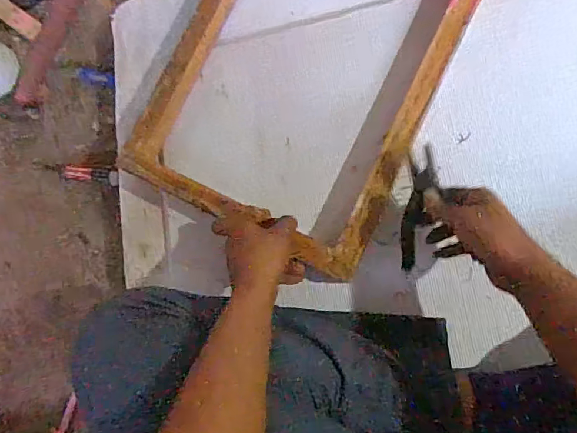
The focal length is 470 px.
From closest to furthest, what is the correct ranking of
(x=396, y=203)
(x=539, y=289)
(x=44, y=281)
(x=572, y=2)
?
(x=539, y=289), (x=396, y=203), (x=572, y=2), (x=44, y=281)

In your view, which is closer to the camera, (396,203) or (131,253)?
(396,203)

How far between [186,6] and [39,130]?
0.32 meters

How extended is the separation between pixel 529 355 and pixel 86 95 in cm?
72.9

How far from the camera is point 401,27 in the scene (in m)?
0.63

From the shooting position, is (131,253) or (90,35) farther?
(90,35)

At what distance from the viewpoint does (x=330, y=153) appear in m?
0.65

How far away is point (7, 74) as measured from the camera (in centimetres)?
74.6

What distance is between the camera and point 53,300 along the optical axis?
0.72 metres

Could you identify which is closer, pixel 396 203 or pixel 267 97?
pixel 396 203

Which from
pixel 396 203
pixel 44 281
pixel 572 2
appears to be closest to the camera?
pixel 396 203

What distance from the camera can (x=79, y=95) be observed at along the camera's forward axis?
0.77 metres

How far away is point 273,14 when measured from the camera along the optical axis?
664mm

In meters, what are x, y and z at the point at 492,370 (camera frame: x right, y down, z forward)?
(0.198, 0.148, 0.466)

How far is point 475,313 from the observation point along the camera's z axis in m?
0.56

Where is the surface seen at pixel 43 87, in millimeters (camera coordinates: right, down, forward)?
(-410, -219, 772)

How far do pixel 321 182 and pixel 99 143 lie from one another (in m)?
0.38

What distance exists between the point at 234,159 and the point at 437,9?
334mm

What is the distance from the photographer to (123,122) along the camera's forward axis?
69.6cm

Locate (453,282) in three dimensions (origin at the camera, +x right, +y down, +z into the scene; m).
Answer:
(0.200, 0.077, 0.572)

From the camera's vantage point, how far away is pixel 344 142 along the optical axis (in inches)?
25.39

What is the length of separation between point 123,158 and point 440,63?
45.1cm

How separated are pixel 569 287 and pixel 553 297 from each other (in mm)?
17
